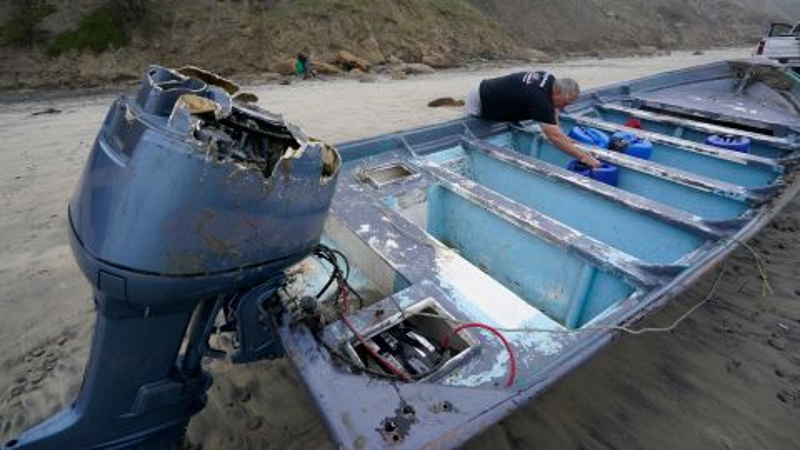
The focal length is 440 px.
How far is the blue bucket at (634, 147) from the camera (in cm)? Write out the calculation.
Endpoints: (610, 138), (652, 150)
Actual size ≈ 37.9 cm
Size in the image = sqrt((652 - 610)^2 + (150 - 138)^2) = 44 px
Depth = focal length * actual size / size in the image = 440 * 37.9 / 44 = 379.0 cm
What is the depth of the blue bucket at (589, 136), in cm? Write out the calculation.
Endpoints: (569, 130), (610, 141)
Actual size ≈ 38.5 cm
Size in the image = sqrt((610 - 569)^2 + (141 - 130)^2) = 42 px
Depth = focal length * actual size / size in the image = 440 * 38.5 / 42 = 403.3 cm
